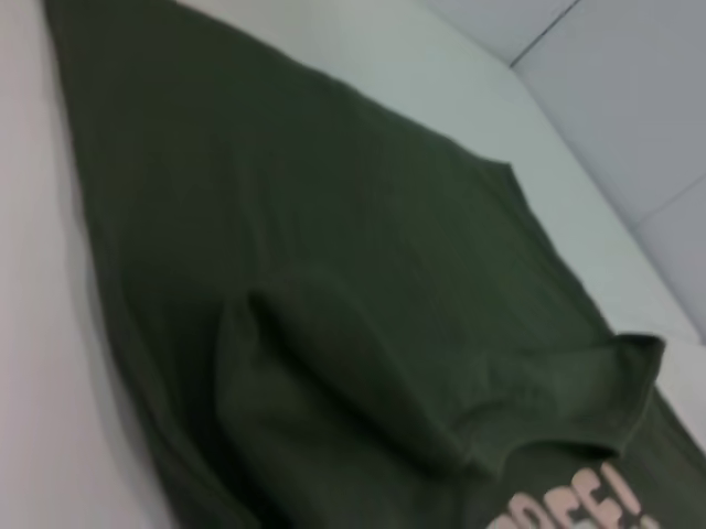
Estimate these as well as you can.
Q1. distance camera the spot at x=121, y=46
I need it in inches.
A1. Somewhere near 14.7 in.

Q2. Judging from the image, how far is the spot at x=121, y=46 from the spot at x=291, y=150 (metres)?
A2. Around 0.114 m.

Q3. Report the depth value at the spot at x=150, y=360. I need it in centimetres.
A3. Somewhere near 24.8 cm.

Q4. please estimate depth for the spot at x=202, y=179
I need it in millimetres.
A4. 343 mm from the camera.

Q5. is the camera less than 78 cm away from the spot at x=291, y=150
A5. Yes

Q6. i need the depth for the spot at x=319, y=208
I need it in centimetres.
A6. Approximately 40.4 cm.

